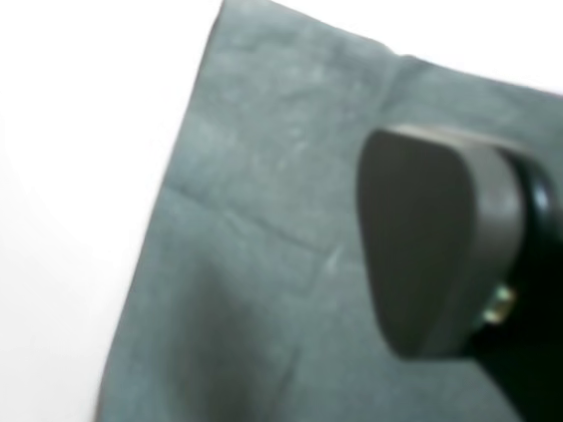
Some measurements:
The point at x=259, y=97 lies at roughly 0.205 m from the camera.
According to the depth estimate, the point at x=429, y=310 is 0.080 m from the camera.
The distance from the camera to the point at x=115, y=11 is 0.199 m.
